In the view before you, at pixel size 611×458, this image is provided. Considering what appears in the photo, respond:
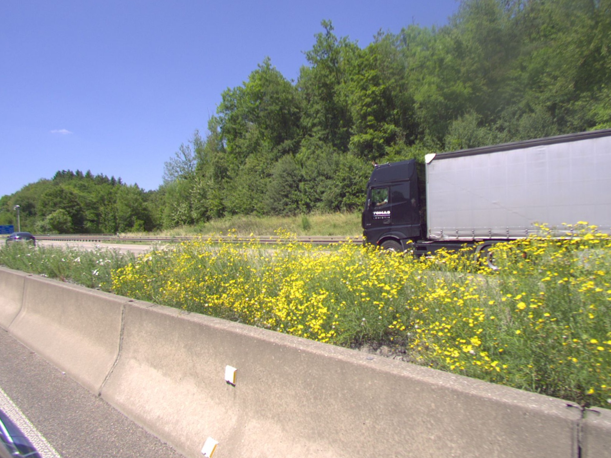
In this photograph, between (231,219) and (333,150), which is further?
(231,219)

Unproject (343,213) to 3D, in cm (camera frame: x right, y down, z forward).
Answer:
(333, -135, 3436)

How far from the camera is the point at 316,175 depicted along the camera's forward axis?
36899mm

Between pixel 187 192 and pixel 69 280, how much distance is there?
46983 millimetres

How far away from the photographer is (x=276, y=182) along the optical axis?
39518 mm

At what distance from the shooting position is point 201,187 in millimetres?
48658

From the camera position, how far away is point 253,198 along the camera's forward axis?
4150 cm

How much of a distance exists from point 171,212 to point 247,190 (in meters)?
12.6

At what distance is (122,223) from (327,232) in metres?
47.3

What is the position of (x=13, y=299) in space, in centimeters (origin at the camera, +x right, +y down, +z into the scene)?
(-464, 109, 626)

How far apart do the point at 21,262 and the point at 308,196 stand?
96.3 ft

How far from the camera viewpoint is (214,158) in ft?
164

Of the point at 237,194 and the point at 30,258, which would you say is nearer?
the point at 30,258

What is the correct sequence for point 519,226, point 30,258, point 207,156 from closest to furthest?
1. point 30,258
2. point 519,226
3. point 207,156

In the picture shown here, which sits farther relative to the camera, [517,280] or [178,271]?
[178,271]

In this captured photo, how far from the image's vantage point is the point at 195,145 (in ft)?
196

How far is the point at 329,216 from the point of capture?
34.6 m

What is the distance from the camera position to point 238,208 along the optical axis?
4515 centimetres

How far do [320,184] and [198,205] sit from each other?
744 inches

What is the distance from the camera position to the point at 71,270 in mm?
6997

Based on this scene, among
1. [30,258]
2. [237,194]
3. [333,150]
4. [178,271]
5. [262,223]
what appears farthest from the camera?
[237,194]

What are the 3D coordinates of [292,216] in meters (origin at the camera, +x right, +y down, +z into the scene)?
(-1.26, -1.22, 37.76)

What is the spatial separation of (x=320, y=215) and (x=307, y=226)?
11.8 ft
